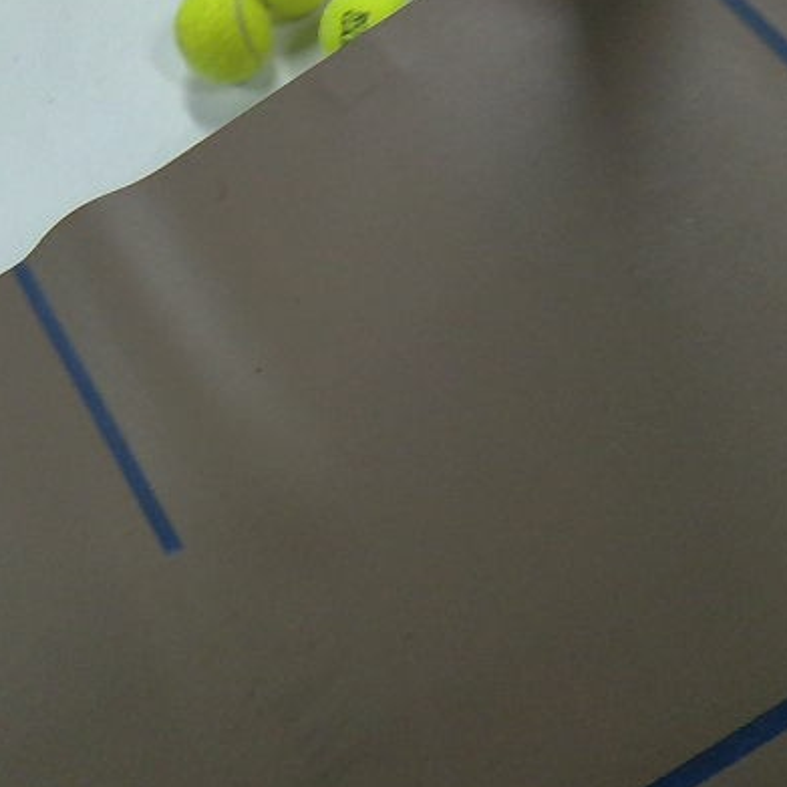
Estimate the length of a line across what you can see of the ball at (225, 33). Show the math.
True span ~ 6.3 cm
Edge pixels: (176, 33), (270, 33)
Span in pixels = 270 - 176 = 94 px
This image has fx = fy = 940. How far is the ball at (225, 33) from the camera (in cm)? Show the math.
Depth = focal length * true span / span in pixels = 940 * 6.3 / 94 = 63.0 cm
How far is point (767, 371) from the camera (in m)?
0.42
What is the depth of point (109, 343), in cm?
49.8
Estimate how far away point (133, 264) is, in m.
0.51
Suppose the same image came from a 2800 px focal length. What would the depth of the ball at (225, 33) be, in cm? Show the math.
Depth = focal length * true span / span in pixels = 2800 * 6.3 / 94 = 187.7 cm
